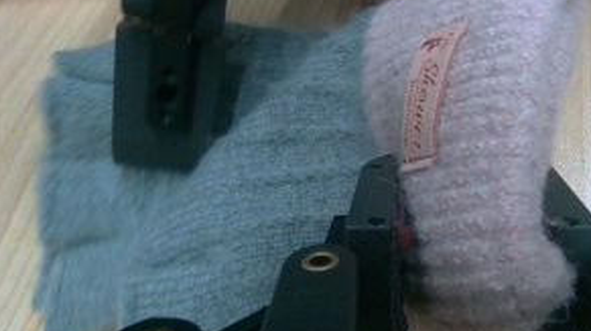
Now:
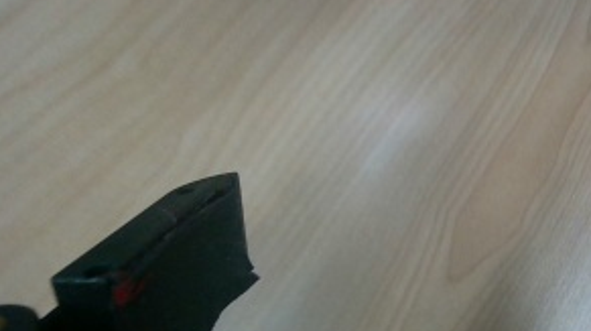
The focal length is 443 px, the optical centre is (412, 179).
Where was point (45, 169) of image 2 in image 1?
out of view
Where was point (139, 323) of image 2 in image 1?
on the gripper
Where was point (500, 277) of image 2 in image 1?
hidden
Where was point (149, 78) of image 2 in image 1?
out of view
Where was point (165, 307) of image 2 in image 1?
on the gripper
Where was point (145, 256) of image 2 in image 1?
on the gripper
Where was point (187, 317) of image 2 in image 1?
on the gripper
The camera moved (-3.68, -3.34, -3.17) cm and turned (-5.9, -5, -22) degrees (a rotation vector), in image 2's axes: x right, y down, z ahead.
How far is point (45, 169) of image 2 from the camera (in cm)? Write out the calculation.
Same point in image 1: out of view, so can't triangulate
Depth by eye ≈ 19.0 cm
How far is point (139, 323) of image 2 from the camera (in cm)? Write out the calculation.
Same point in image 1: it moves with the camera, so can't triangulate
Depth by eye ≈ 5.8 cm
